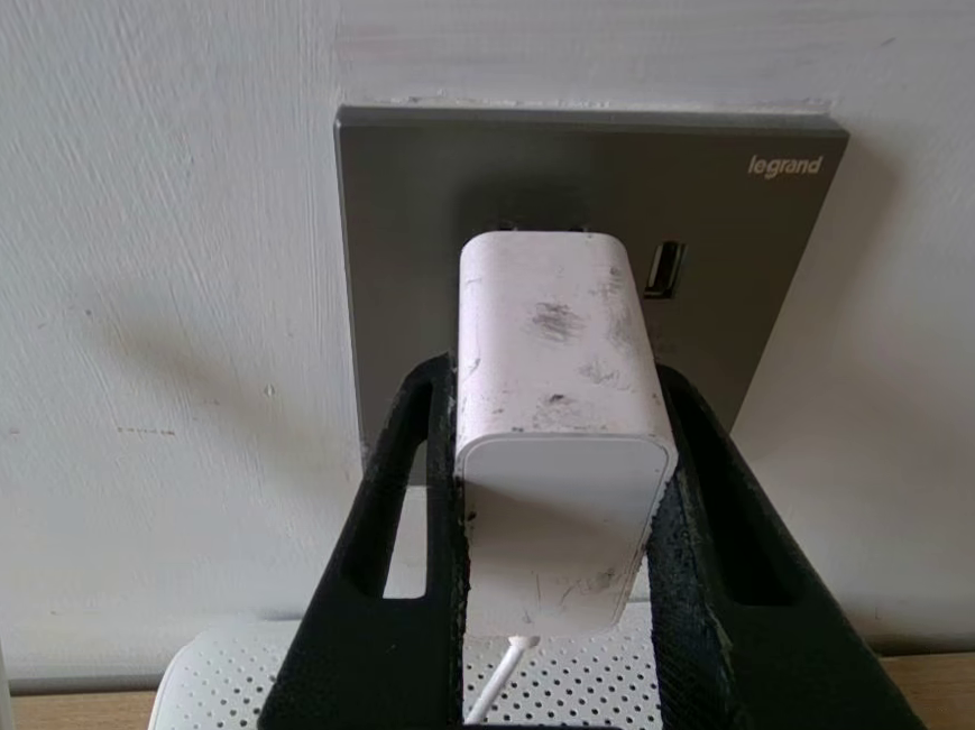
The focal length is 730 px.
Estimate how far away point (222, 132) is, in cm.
12.4
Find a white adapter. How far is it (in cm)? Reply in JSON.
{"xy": [564, 430], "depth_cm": 9.3}
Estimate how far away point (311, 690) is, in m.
0.07
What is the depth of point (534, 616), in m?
0.12
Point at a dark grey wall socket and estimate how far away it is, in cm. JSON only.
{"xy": [704, 186], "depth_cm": 12.8}
